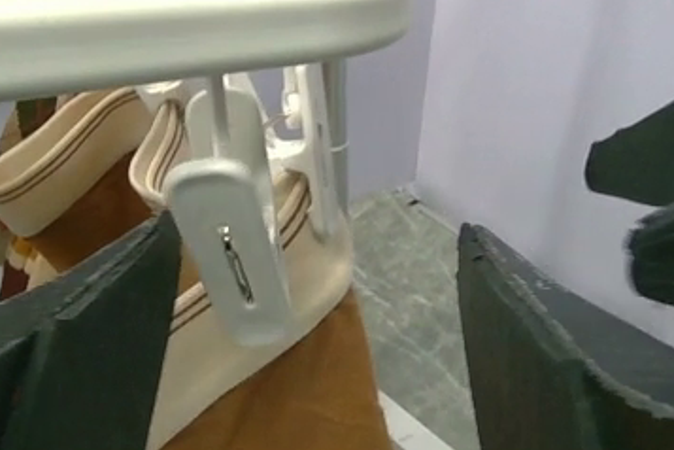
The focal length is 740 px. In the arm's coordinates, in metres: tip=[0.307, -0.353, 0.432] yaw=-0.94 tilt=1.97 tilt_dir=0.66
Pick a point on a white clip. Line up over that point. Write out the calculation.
White clip: pixel (221, 191)
Where the gripper would land: (317, 238)
Gap right in the image ≈ -0.017 m
Gap up in the image ≈ -0.010 m (measured in the arm's xy plane; from this camera angle, the point appears above the landing spot)
Image right, in the arm's axes = (cos(yaw), sin(yaw)) = (cos(-0.94), sin(-0.94)) = (0.590, -0.808)
Image up, in the arm's axes = (-sin(yaw), cos(yaw)) = (0.808, 0.590)
Move = gap right × image right + gap up × image up = -0.017 × (0.590, -0.808) + (-0.010) × (0.808, 0.590) = (-0.018, 0.008) m
Target = tip + move = (0.307, -0.353) + (-0.018, 0.008) = (0.289, -0.345) m
Length of the move = √((-0.018)² + 0.008²) = 0.01970 m
Lined up already (within 0.02 m)? 0.01970 < 0.02, so yes
